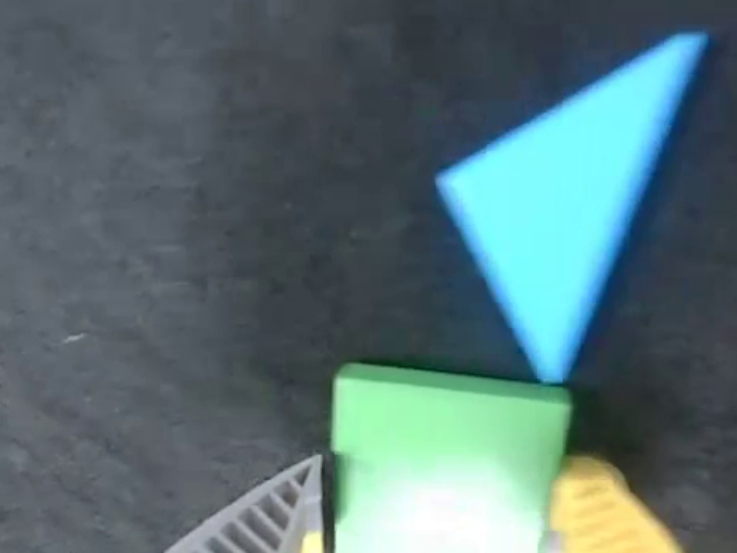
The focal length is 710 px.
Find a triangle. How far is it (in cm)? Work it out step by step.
Location: (576, 206)
Opposite edges: (484, 147), (637, 213)
Size in pixels = sqrt((637 - 484)^2 + (213 - 147)^2) = 167 px
Physical size: about 2.4 cm
Distance = focal length * physical size / size in pixels = 710 * 2.4 / 167 = 10.2 cm
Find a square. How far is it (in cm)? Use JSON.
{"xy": [447, 476], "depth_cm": 12.0}
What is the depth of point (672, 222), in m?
0.10
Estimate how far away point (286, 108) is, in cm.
10.7
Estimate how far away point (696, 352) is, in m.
0.10
